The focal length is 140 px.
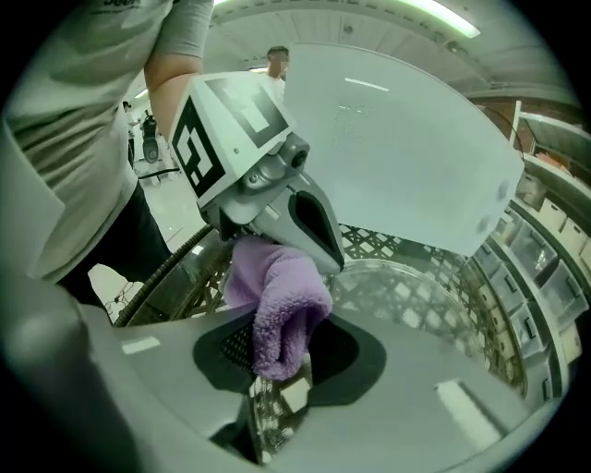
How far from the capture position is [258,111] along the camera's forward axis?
0.072 meters

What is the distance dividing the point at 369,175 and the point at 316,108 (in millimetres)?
107

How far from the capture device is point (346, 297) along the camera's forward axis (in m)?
0.153

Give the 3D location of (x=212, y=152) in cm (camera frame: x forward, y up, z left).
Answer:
(6.6, 4.6, 4.7)

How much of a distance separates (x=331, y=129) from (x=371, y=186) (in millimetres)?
91

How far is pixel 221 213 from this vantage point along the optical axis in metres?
0.090

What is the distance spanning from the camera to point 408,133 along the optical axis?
119mm

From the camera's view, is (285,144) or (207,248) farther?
(207,248)

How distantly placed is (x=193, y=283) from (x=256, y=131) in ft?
0.551

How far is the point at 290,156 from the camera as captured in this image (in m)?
0.101

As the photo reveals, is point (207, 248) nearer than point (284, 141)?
No

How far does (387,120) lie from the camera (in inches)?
4.66

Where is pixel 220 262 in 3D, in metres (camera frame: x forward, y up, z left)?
(0.166, -0.039, 0.097)

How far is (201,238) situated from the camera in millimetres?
186

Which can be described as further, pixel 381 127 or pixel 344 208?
pixel 344 208

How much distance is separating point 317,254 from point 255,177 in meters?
0.082

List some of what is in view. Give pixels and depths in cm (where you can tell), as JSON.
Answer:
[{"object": "plate", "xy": [416, 304], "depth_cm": 14.5}, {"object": "cloth", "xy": [283, 314]}]

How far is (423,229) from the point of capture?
0.188 meters
